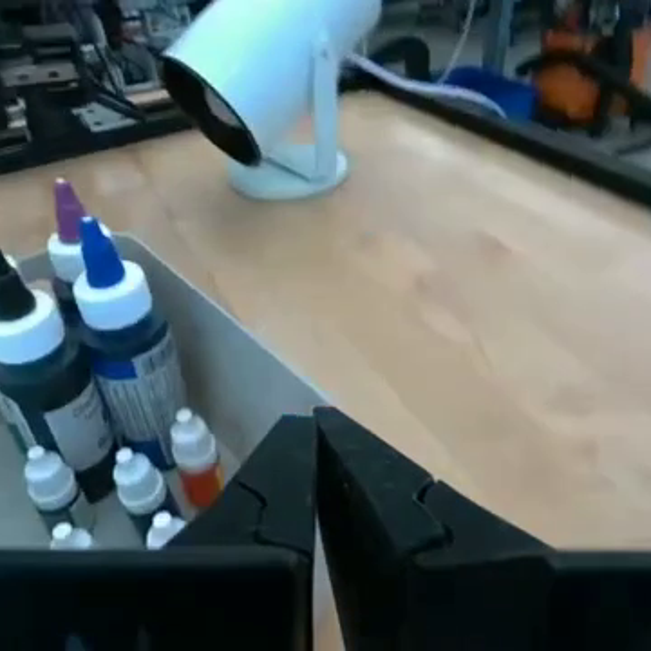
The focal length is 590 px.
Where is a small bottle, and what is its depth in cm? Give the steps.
Pixel: (141, 490)
Opposite edges: (119, 499), (162, 475)
Size in pixels = √((162 − 119)² + (499 − 475)²) = 49 px
True size ≈ 1.7 cm
Distance from the camera = focal length × true size / size in pixels = 590 × 1.7 / 49 = 20.5 cm
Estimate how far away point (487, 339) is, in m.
0.317
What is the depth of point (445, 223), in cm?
42.1
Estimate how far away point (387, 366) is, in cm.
30.9
